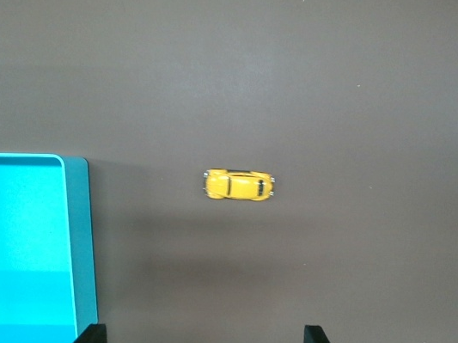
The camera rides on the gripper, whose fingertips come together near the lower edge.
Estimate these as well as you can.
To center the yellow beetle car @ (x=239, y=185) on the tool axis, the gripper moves 0.028 meters to the right and 0.064 meters up.
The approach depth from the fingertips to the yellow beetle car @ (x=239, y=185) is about 0.364 meters.
